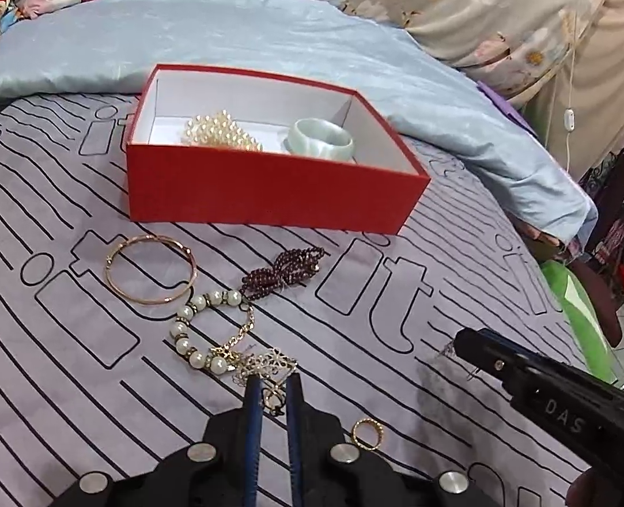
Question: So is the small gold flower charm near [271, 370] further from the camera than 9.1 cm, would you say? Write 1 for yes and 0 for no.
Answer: 1

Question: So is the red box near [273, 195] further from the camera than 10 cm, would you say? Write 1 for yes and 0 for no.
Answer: 1

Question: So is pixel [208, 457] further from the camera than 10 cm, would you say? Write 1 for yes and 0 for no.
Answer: 0

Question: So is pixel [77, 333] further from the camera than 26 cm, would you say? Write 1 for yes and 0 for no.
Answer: 0

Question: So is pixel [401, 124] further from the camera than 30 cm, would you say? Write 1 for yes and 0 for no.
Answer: 1

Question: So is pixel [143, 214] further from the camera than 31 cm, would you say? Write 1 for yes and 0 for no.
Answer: 0

